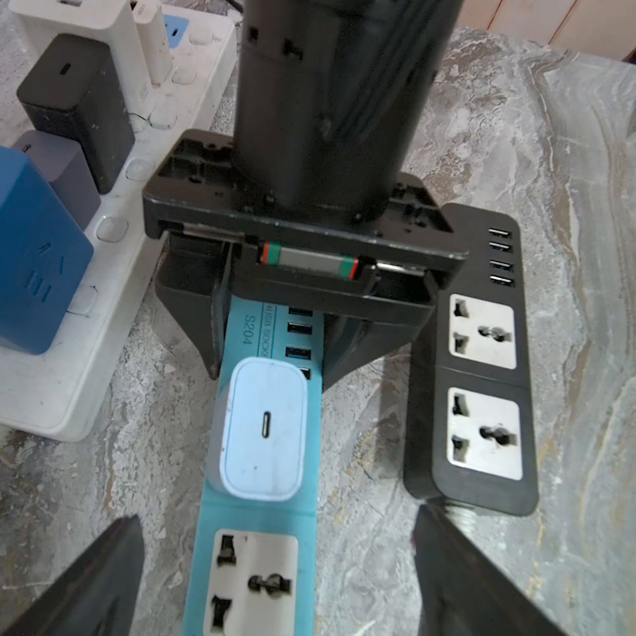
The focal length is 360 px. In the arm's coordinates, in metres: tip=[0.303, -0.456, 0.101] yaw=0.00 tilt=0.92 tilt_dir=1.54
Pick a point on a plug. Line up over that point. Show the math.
Plug: at (262, 430)
Where the gripper would land: (274, 521)
Offset right in the picture ≈ -0.005 m
Offset up in the picture ≈ 0.028 m
Picture right, in the arm's axes = (cos(yaw), sin(yaw)) = (cos(0.00), sin(0.00)) = (1.000, 0.000)
Picture up, in the arm's axes = (-sin(yaw), cos(yaw)) = (0.000, 1.000)
Move = offset right · picture right + offset up · picture up = -0.005 · (1.000, 0.000) + 0.028 · (0.000, 1.000) = (-0.005, 0.028) m
New position = tip + move = (0.303, -0.456) + (-0.005, 0.028) = (0.298, -0.428) m
Length of the move = √((-0.005)² + 0.028²) = 0.028 m
Lined up before moving (within 0.02 m)? 0.028 ≥ 0.02, so no
